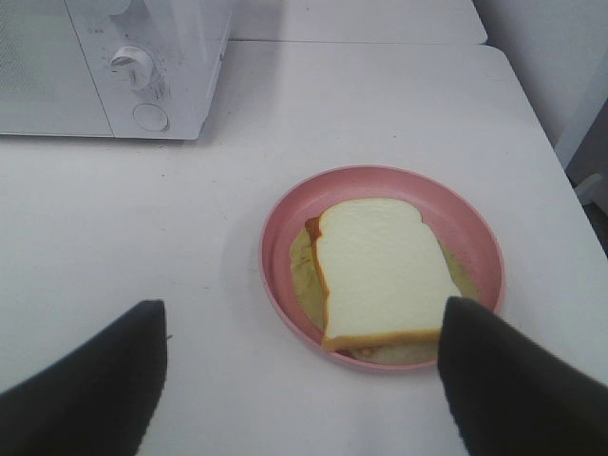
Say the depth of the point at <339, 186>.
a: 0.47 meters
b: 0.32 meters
a
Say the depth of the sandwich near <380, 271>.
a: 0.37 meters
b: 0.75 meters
a
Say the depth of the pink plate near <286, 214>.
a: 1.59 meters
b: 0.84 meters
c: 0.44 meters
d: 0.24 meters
c
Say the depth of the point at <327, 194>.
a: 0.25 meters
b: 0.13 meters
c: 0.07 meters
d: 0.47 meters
d
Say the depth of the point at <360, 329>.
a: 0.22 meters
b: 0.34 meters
b
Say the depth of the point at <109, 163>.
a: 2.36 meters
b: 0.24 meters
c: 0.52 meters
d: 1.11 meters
c
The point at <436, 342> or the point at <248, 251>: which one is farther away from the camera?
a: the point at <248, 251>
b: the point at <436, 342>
a
